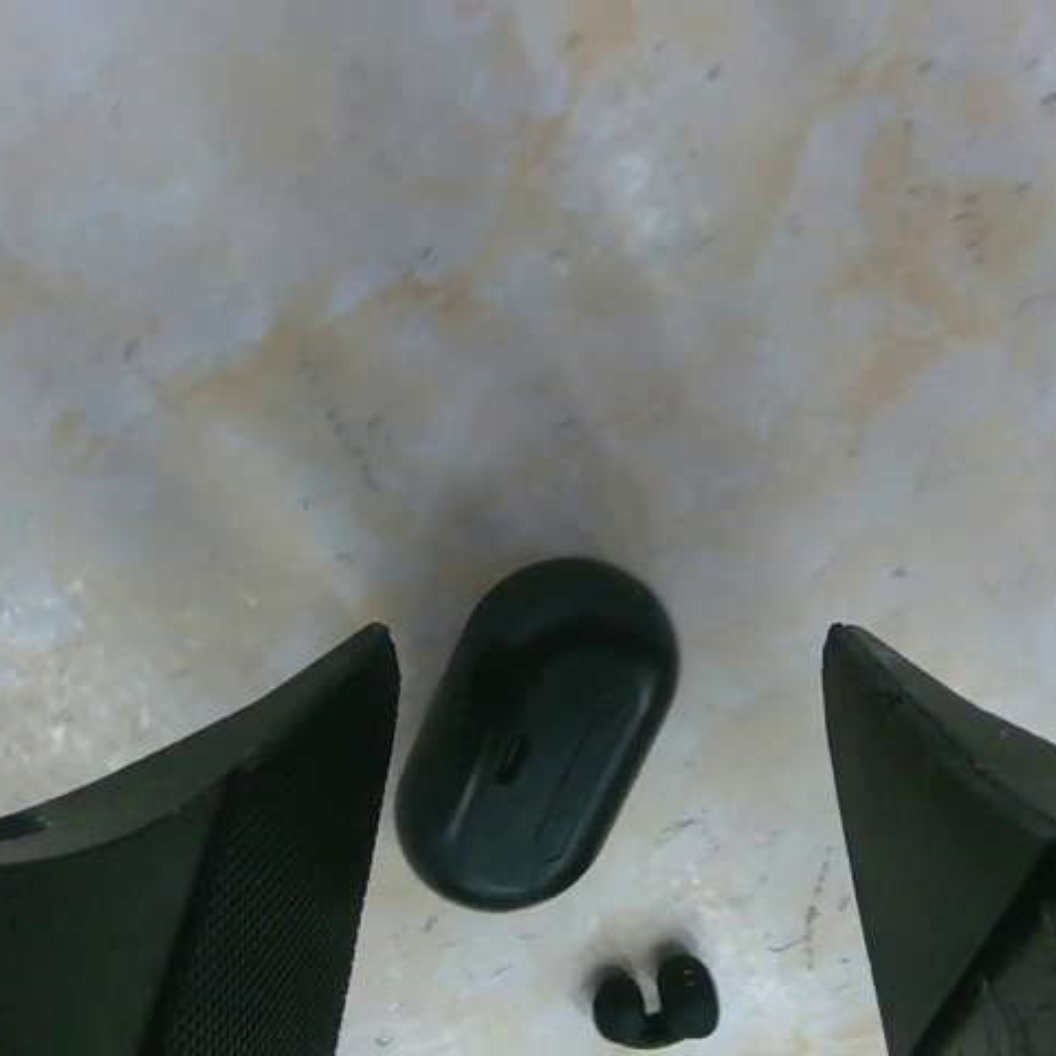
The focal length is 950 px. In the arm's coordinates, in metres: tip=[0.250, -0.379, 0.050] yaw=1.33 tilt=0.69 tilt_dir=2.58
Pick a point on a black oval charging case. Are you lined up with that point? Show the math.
Black oval charging case: pixel (553, 694)
Spot straight below the gripper: (594, 629)
Error right in the image ≈ -0.008 m
Error up in the image ≈ -0.011 m
Image right, in the arm's axes = (cos(yaw), sin(yaw)) = (cos(1.33), sin(1.33)) = (0.238, 0.971)
Image up, in the arm's axes = (-sin(yaw), cos(yaw)) = (-0.971, 0.238)
Move = error right * image right + error up * image up = -0.008 * (0.238, 0.971) + (-0.011) * (-0.971, 0.238) = (0.009, -0.010) m
New position = tip + move = (0.250, -0.379) + (0.009, -0.010) = (0.259, -0.389) m
Distance to move = sqrt(0.009^2 + (-0.010)^2) = 0.013 m
Lined up (within 0.02 m)? 0.013 < 0.02, so yes
